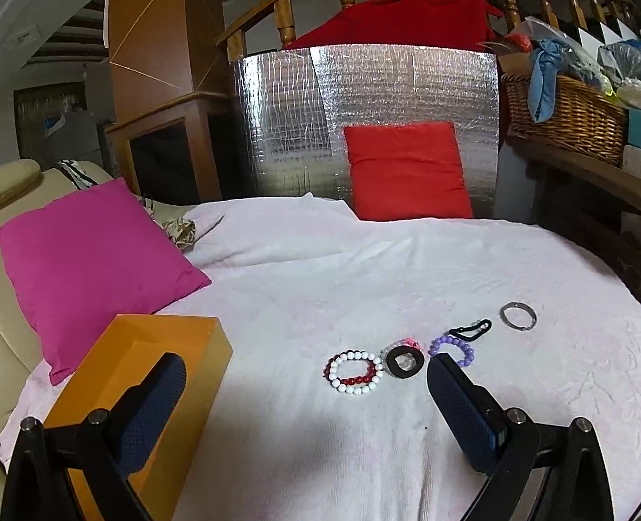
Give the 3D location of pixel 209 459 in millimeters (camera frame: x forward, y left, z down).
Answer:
(225, 113, 204)

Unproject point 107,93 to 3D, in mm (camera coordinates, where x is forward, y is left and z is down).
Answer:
(3460, 3846, -3165)

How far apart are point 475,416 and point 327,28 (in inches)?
45.56

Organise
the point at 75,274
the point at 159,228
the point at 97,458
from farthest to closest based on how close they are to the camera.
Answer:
the point at 159,228 > the point at 75,274 > the point at 97,458

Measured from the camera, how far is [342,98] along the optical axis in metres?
0.903

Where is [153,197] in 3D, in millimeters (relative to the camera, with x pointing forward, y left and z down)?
(932, 627, -246)

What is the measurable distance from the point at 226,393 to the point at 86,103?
554.1 centimetres

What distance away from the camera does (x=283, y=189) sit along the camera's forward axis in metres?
1.111

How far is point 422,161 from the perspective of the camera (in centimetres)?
86.2

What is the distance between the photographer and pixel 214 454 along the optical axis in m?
0.230

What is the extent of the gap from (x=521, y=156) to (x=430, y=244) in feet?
2.479

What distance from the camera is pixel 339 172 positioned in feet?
3.445

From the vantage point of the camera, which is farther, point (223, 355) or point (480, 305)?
point (480, 305)

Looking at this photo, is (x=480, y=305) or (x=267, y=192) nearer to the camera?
(x=480, y=305)

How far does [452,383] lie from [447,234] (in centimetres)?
62.9

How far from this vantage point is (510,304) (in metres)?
0.383

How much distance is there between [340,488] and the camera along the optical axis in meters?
0.196

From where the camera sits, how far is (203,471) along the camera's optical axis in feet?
0.694

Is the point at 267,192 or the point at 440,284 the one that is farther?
the point at 267,192

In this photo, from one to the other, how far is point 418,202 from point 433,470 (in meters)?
0.754

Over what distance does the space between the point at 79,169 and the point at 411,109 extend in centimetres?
118.3

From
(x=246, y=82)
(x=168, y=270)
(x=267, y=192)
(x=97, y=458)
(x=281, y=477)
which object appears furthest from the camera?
(x=267, y=192)

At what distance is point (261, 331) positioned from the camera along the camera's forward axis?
0.404 meters
